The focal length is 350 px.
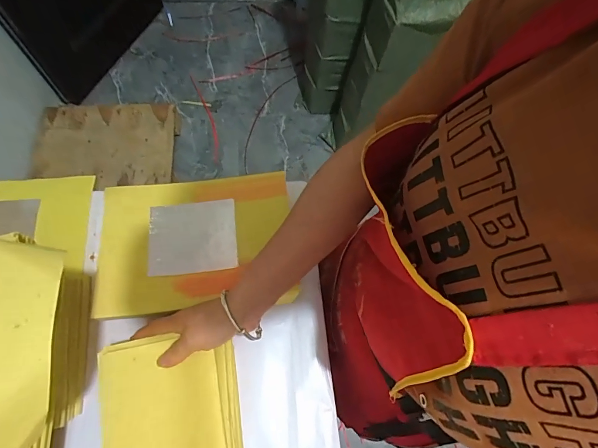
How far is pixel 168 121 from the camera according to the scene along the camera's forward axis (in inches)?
63.32

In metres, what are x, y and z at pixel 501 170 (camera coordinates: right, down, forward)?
(0.108, -0.029, 0.184)

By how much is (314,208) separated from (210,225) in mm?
157

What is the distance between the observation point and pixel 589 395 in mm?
150

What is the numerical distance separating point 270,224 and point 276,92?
1546 millimetres

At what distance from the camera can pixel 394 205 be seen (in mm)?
270

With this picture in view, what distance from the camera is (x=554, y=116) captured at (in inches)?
6.34

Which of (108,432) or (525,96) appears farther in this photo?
(108,432)

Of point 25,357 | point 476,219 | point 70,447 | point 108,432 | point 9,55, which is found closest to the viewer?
point 476,219

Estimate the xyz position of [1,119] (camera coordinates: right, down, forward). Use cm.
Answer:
(-144.8, -50.9, 169.1)

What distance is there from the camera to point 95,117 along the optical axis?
1474 millimetres

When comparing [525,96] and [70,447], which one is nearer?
[525,96]

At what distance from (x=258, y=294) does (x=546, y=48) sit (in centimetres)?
28.5

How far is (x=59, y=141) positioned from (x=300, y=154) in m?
1.008

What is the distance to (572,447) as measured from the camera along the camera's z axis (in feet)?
0.527

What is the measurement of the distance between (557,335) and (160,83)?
1959 millimetres

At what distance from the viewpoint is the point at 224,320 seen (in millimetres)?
335

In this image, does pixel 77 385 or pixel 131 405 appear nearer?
pixel 131 405

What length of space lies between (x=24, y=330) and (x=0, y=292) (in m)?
0.029

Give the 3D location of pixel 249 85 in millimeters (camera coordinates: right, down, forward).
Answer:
(-255, -720, 1805)

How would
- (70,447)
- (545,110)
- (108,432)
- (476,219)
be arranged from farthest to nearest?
(70,447)
(108,432)
(476,219)
(545,110)

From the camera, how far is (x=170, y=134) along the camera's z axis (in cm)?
164.2

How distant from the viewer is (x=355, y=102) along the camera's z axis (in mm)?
1489
